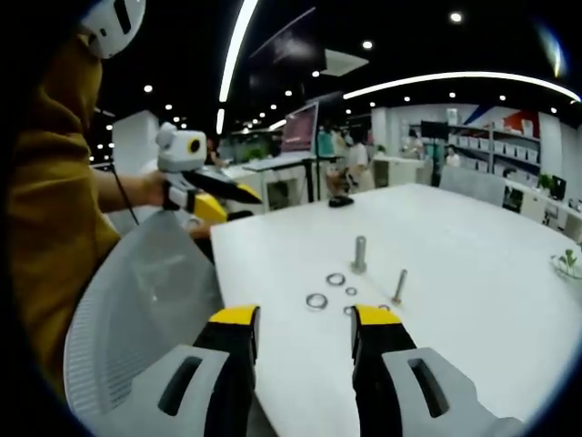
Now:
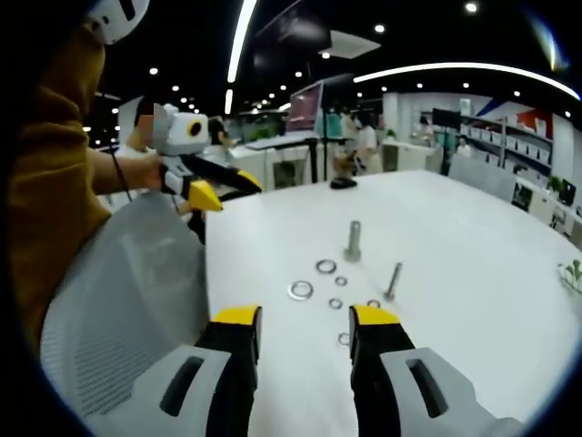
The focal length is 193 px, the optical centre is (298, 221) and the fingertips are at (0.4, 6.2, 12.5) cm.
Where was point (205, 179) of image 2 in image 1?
[209, 193]
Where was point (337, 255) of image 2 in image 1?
[345, 268]
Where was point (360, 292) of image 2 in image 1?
[369, 300]
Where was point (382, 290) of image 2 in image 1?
[389, 296]
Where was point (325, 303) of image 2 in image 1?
[338, 312]
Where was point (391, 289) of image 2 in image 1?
[398, 294]
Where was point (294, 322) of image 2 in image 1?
[312, 330]
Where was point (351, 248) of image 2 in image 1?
[357, 261]
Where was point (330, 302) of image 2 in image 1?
[344, 311]
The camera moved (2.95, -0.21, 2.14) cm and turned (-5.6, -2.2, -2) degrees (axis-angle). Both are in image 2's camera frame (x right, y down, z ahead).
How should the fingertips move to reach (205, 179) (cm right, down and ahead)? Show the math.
In image 1: (209, 193)
Lens distortion: too large to triangulate
Estimated depth ≈ 28.2 cm
Right of the camera ≈ -14.9 cm
Down from the camera ≈ -6.8 cm
From the fingertips = (right, down, depth) - fingertips = (-14.9, -6.8, 28.2) - (0.4, 6.2, 12.5) = (-15.3, -13.0, 15.7) cm
Between the fingers? no
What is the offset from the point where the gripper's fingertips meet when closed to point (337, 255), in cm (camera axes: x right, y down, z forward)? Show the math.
In image 1: (345, 268)
Lens distortion: small
Corrected for the turn = (345, 268) rotated by (5.6, 2.2, 2) degrees = (351, 250)
Disparity in x = 351 - 337 = 14 px
Pixels from centre = 351 - 298 = 53 px
Depth = (focal length × move right - pixels from centre × move ahead) / disparity = (193 × 2.95 - 53 × 2.14) / 14 = (569.35 - 113.42) / 14 = 455.93 / 14 = 32.6 cm
Right of the camera ≈ 6.9 cm
Down from the camera ≈ 5.8 cm
From the fingertips = (right, down, depth) - fingertips = (6.9, 5.8, 32.6) - (0.4, 6.2, 12.5) = (6.5, -0.4, 20.1) cm
Between the fingers? no
